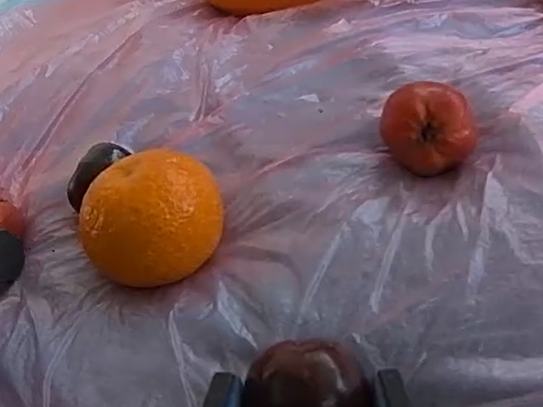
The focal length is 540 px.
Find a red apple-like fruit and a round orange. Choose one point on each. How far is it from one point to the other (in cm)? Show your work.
Red apple-like fruit: pixel (307, 393), depth ≈ 10.8 cm
Round orange: pixel (153, 209), depth ≈ 14.6 cm
Gap in the image plane ≈ 5.9 cm
Depth gap = 14.6 - 10.8 = 3.8 cm
Straight-line distance = √(gap in the image plane² + depth gap²) = √(5.9² + 3.8²) = 7.0 cm
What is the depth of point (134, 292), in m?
0.15
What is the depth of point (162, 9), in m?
0.33
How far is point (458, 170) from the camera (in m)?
0.17
